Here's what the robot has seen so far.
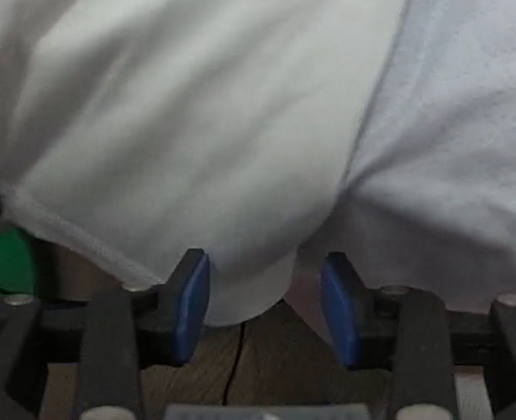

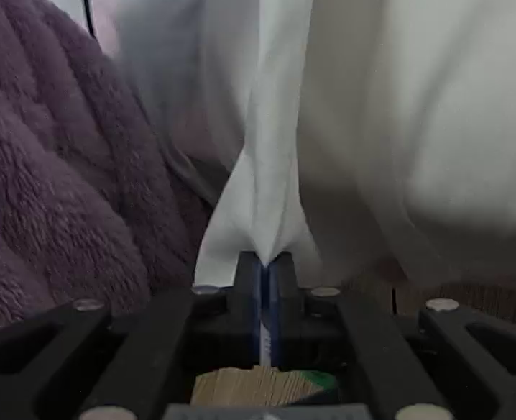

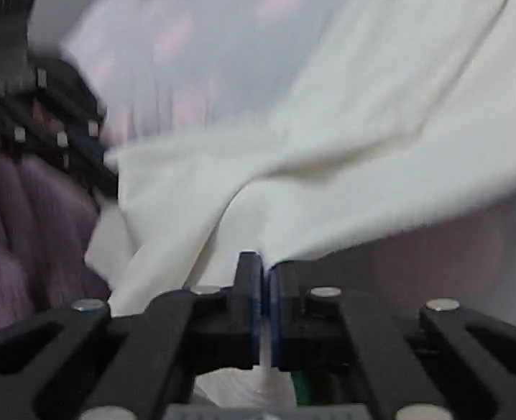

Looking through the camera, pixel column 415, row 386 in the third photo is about 7 cm away.
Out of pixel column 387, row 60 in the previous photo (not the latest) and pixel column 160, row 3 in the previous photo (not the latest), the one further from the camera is pixel column 160, row 3 in the previous photo (not the latest).
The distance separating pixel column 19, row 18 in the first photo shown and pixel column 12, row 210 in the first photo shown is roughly 8 cm.
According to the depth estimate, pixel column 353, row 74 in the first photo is 14 cm from the camera.
